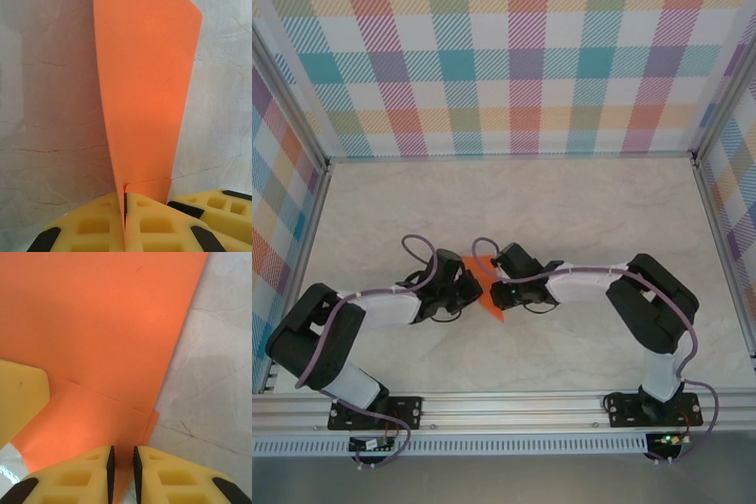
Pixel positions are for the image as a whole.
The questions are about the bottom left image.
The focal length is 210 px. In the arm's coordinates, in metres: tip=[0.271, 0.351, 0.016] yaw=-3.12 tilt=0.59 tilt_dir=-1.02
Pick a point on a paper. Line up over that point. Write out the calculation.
Paper: at (86, 320)
Where the gripper would land: (126, 454)
Error right in the picture ≈ -0.017 m
Error up in the picture ≈ 0.063 m
Picture right, in the arm's axes = (cos(yaw), sin(yaw)) = (cos(-3.12), sin(-3.12)) = (-1.000, -0.022)
Picture up, in the arm's axes = (-sin(yaw), cos(yaw)) = (0.022, -1.000)
Move = error right · picture right + error up · picture up = -0.017 · (-1.000, -0.022) + 0.063 · (0.022, -1.000) = (0.018, -0.063) m
Target = tip + move = (0.271, 0.351) + (0.018, -0.063) = (0.289, 0.288) m
Length of the move = √(0.018² + (-0.063)²) = 0.066 m
Lined up already (within 0.02 m)? 0.066 ≥ 0.02, so no
